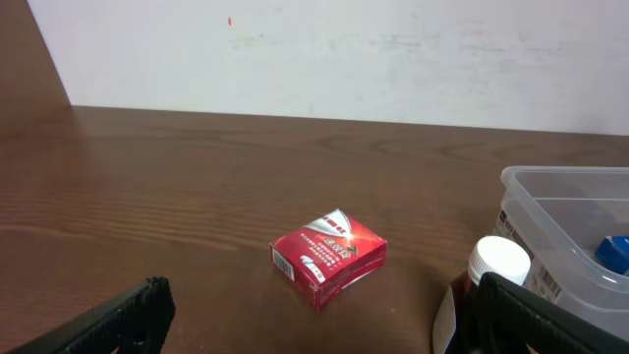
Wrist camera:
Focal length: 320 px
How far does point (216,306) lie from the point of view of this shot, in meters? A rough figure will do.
Somewhere near 0.28 m.
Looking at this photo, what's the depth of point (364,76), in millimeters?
Around 586 mm.
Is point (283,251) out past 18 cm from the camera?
yes
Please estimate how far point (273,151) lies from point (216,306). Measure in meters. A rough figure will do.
It comes to 0.28 m.
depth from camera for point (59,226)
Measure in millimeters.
Around 355 mm.
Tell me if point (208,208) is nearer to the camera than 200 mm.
no
